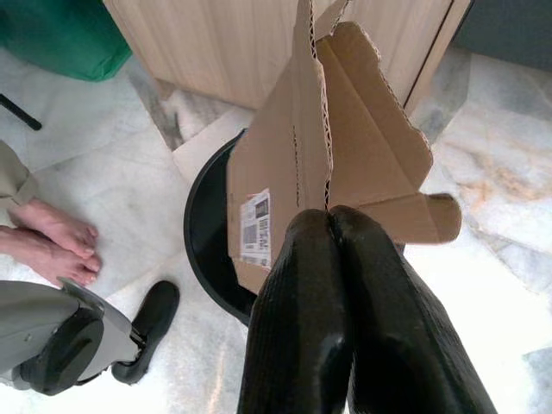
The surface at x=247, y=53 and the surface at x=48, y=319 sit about 19.0 inches from each other.
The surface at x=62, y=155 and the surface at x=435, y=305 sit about 38.3 inches from each other.
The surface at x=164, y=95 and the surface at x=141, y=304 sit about 19.7 inches from each other.
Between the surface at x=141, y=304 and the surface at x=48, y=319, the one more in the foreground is the surface at x=48, y=319.
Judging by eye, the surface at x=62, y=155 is 33.6 inches from the camera.
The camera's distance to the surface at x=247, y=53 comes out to 23.3 inches.
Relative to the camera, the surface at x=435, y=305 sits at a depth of 2.5 inches.
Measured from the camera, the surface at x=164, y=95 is 34.2 inches away.
